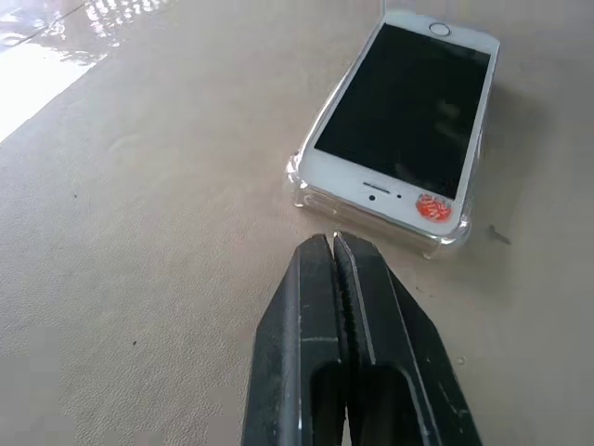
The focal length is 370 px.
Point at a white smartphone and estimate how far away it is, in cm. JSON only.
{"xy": [391, 148], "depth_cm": 13.1}
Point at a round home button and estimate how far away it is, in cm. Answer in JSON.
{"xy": [440, 30], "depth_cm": 17.5}
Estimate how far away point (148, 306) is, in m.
0.103
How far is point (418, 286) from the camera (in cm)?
11.3
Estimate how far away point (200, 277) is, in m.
0.108
